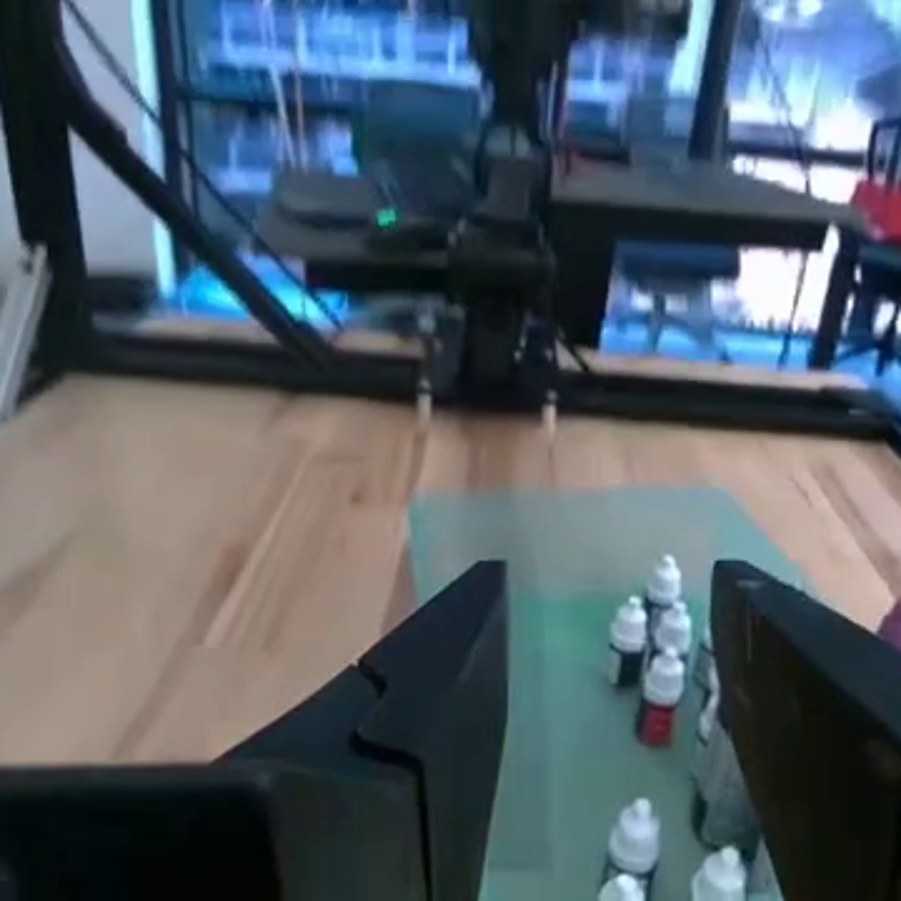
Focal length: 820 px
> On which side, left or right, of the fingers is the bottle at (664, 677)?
Right.
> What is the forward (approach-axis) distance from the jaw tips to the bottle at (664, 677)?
Around 21 cm.
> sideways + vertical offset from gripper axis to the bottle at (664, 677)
Right by 4 cm and down by 17 cm.
